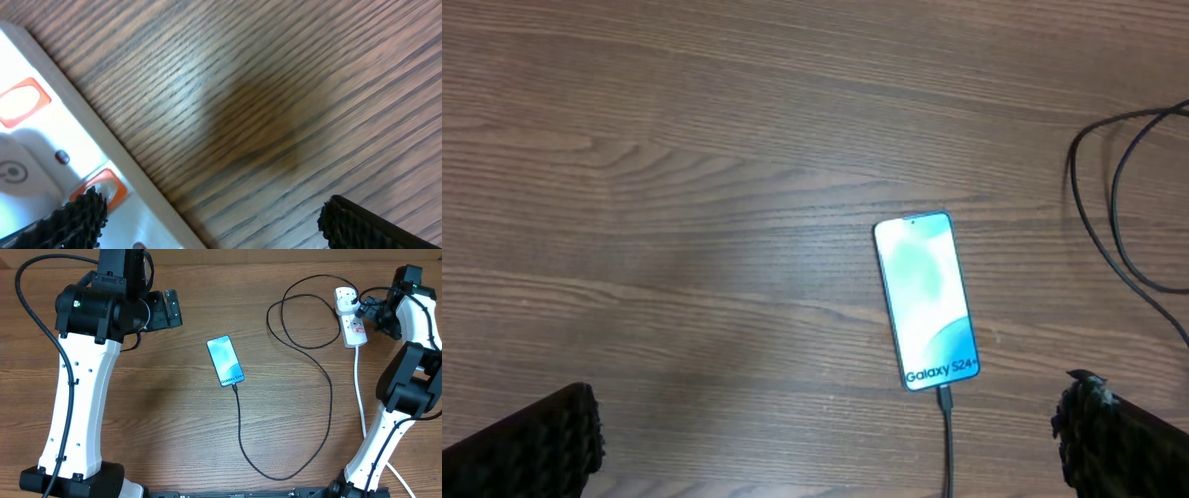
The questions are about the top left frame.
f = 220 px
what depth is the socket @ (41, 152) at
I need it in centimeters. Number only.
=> 9.9
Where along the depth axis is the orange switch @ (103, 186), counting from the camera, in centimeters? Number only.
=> 10.4
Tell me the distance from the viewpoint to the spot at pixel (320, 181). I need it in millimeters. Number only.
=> 121
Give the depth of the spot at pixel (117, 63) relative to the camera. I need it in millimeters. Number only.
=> 119
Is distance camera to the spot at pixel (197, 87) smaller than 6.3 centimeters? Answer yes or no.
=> no
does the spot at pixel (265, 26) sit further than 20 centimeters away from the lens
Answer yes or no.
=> no
